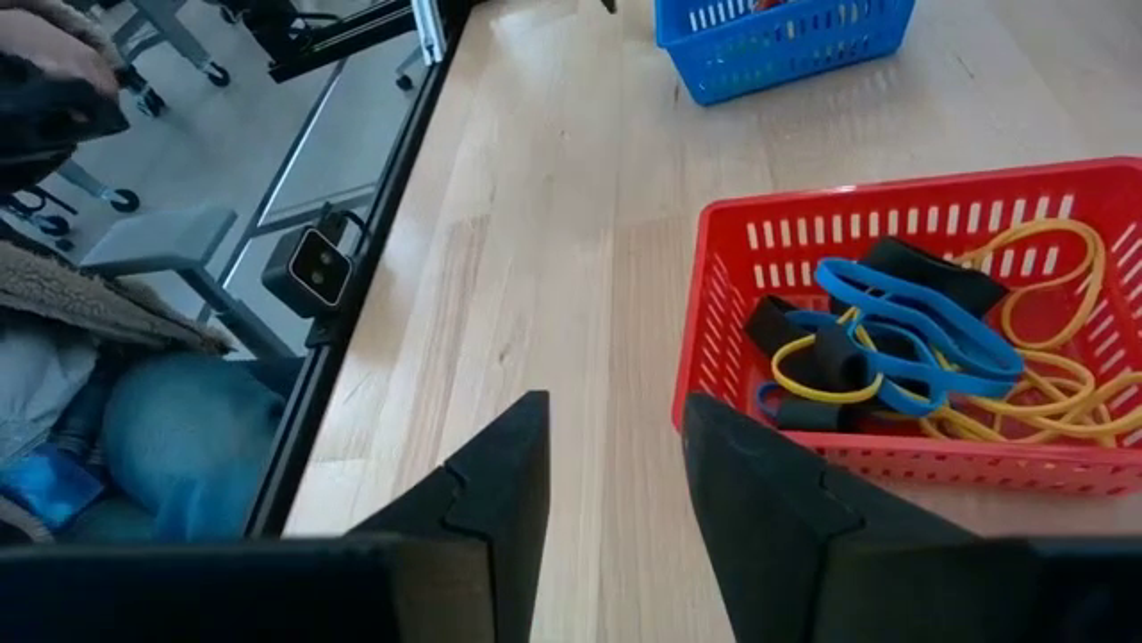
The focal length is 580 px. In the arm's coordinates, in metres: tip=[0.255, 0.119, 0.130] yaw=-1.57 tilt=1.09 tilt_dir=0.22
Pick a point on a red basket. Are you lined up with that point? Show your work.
Red basket: at (768, 234)
Where the gripper would land, going straight down: (750, 603)
Gap right in the picture: about 0.042 m
Gap up in the picture: about 0.139 m
Picture right, in the arm's axes = (cos(yaw), sin(yaw)) = (cos(-1.57), sin(-1.57)) = (0.001, -1.000)
Picture up, in the arm's axes = (-sin(yaw), cos(yaw)) = (1.000, 0.001)
Move = gap right * picture right + gap up * picture up = 0.042 * (0.001, -1.000) + 0.139 * (1.000, 0.001) = (0.139, -0.042) m
Goal = tip + move = (0.255, 0.119) + (0.139, -0.042) = (0.394, 0.077) m
Length of the move = sqrt(0.139^2 + (-0.042)^2) = 0.145 m
Lined up (within 0.02 m)? 0.145 >= 0.02, so no
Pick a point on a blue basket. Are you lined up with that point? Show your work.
Blue basket: at (743, 50)
Where the gripper would land, going straight down: (750, 603)
Gap right in the picture: about 0.061 m
Gap up in the picture: about 0.296 m
Picture right, in the arm's axes = (cos(yaw), sin(yaw)) = (cos(-1.57), sin(-1.57)) = (0.001, -1.000)
Picture up, in the arm's axes = (-sin(yaw), cos(yaw)) = (1.000, 0.001)
Move = gap right * picture right + gap up * picture up = 0.061 * (0.001, -1.000) + 0.296 * (1.000, 0.001) = (0.296, -0.061) m
Goal = tip + move = (0.255, 0.119) + (0.296, -0.061) = (0.551, 0.058) m
Length of the move = sqrt(0.296^2 + (-0.061)^2) = 0.302 m
Lined up (within 0.02 m)? 0.302 >= 0.02, so no
